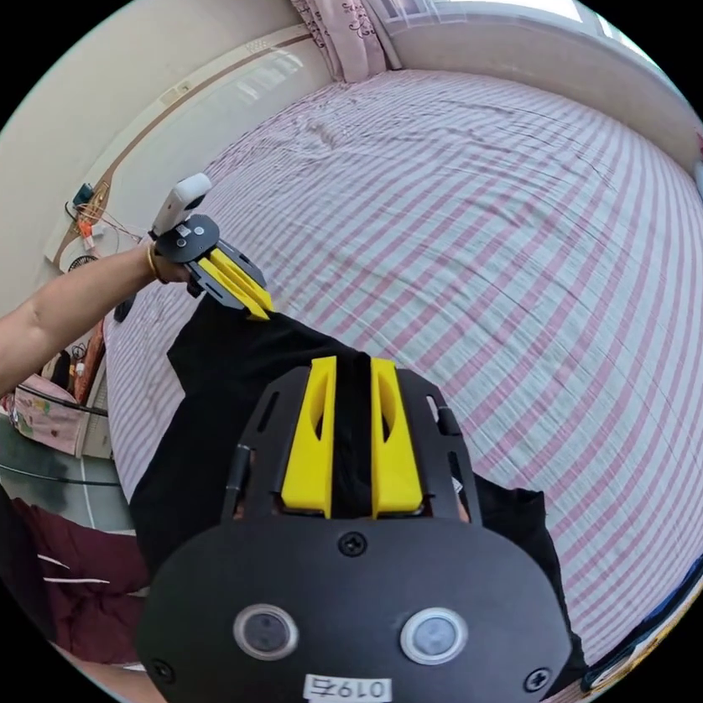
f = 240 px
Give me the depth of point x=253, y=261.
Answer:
About 40 centimetres
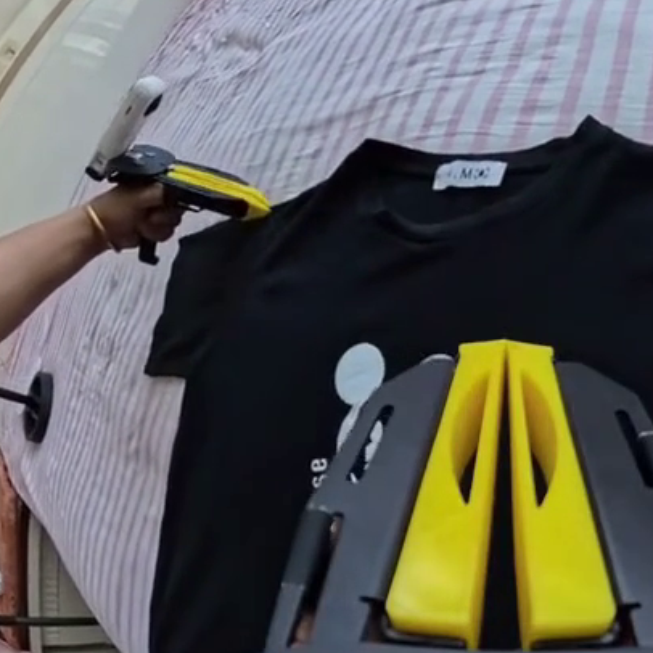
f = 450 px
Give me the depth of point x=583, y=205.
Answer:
About 26 centimetres
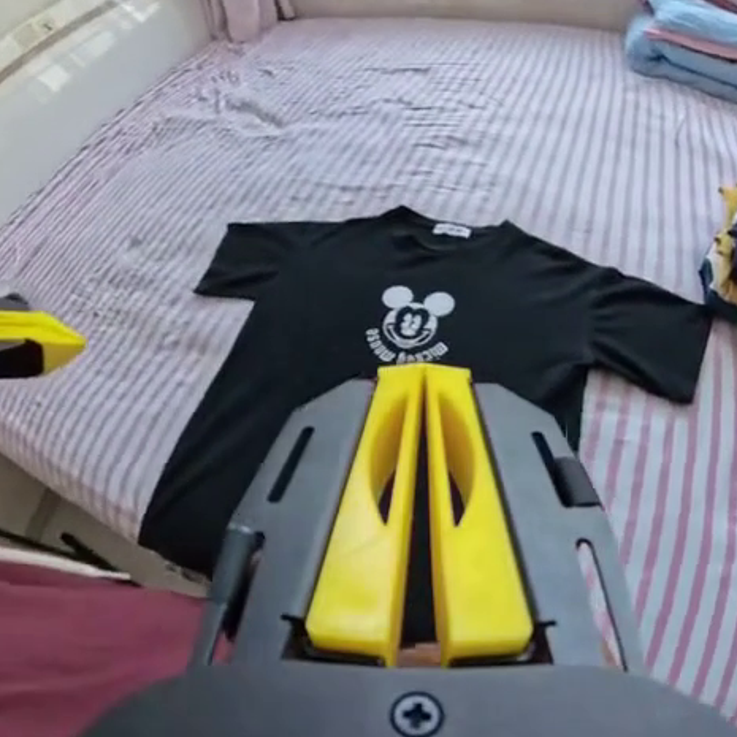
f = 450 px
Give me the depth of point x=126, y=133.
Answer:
About 134 centimetres
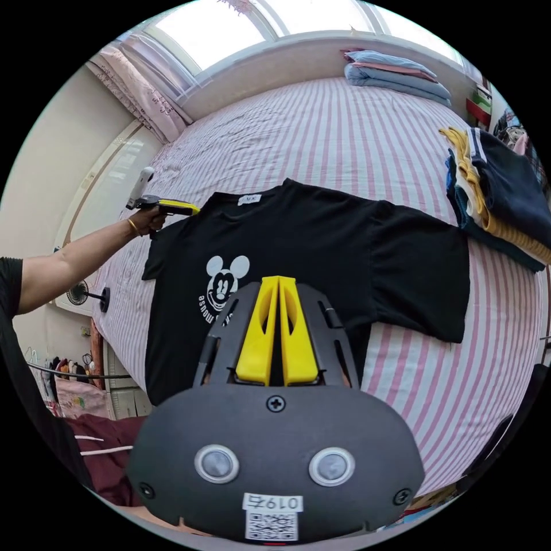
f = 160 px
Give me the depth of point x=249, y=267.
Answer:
About 31 centimetres
